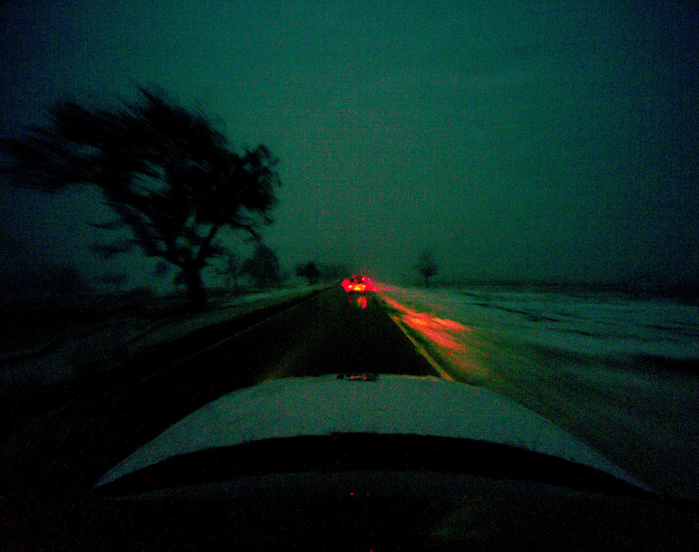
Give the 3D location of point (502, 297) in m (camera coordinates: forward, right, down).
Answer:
(20.19, 11.44, 1.79)

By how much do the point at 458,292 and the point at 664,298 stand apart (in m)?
13.9

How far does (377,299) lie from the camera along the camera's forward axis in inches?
697

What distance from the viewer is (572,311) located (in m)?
12.6

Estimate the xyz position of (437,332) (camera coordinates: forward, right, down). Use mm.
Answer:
(6633, 2111, 1453)

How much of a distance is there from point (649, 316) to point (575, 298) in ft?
30.0

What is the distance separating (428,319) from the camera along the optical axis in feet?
27.6

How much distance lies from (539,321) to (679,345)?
3621mm

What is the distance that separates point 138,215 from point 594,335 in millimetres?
15457

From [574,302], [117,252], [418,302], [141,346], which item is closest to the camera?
[141,346]

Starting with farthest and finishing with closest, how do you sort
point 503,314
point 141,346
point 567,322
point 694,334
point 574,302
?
point 574,302 → point 503,314 → point 567,322 → point 694,334 → point 141,346

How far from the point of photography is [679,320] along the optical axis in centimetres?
972

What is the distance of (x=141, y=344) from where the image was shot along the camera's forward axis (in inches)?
221

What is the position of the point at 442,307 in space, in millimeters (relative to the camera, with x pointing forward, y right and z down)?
(13414, 4498, 1658)

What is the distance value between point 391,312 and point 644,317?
9.98 metres

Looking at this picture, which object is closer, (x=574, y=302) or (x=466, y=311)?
(x=466, y=311)

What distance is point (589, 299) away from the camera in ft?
62.2

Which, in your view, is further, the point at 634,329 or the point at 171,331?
the point at 634,329

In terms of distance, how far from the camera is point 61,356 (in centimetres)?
499

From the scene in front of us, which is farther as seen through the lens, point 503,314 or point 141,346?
point 503,314

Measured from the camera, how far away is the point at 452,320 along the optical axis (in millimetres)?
8148

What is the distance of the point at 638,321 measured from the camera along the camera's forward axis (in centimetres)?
911

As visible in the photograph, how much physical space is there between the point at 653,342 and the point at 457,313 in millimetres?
5460
